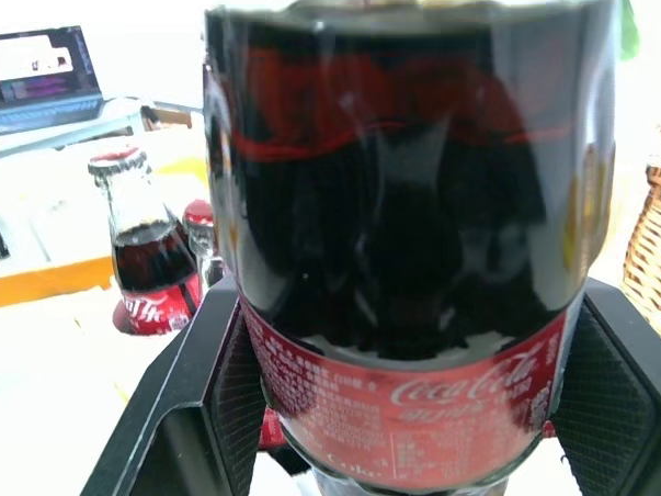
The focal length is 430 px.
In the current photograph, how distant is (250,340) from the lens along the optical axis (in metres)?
0.070

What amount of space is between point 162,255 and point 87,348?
0.064 metres

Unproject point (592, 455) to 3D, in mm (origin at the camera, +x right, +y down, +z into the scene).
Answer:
(40, 32, 66)

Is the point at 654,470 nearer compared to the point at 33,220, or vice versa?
the point at 654,470

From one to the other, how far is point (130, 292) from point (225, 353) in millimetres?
198

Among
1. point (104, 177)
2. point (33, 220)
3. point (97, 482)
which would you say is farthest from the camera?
point (33, 220)

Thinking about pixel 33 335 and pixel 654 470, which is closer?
pixel 654 470

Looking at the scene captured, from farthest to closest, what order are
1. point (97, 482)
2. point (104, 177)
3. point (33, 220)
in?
1. point (33, 220)
2. point (104, 177)
3. point (97, 482)

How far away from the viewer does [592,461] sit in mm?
66

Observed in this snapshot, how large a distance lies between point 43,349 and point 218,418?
401 mm

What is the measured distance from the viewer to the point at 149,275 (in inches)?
9.24

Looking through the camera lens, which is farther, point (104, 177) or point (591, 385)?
point (104, 177)

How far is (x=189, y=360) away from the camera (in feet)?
0.204

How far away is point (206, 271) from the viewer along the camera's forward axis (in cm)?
18.3

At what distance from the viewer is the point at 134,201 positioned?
0.223 m

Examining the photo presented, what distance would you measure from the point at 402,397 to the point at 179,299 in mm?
210

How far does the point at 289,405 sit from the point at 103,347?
0.208 meters

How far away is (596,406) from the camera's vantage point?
64 mm

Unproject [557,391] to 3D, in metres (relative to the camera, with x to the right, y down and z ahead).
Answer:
(0.035, 0.022, 0.066)

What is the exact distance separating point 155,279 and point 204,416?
0.195 m

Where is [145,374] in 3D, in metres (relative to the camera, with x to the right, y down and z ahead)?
(-0.026, 0.018, 0.060)

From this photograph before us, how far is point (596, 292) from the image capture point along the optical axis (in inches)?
2.75

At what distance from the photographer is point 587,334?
0.216ft
